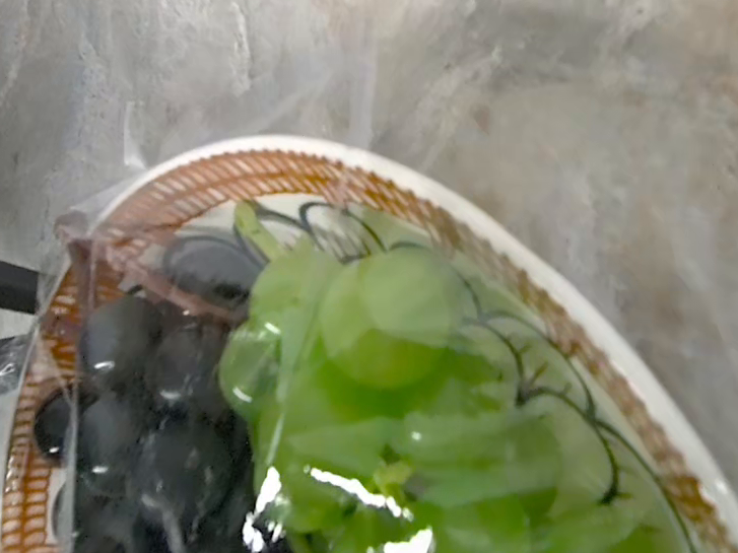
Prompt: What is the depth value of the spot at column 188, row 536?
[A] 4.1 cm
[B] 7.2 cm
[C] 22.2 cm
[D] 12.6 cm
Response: D

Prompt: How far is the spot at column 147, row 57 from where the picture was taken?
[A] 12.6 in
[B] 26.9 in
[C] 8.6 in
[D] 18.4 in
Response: C

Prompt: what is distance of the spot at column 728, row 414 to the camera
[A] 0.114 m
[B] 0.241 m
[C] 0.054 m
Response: A

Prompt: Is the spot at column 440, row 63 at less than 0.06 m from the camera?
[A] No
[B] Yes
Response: A

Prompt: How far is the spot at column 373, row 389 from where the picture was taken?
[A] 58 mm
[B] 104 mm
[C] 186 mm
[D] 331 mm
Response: B

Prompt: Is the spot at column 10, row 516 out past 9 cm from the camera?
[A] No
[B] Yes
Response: B

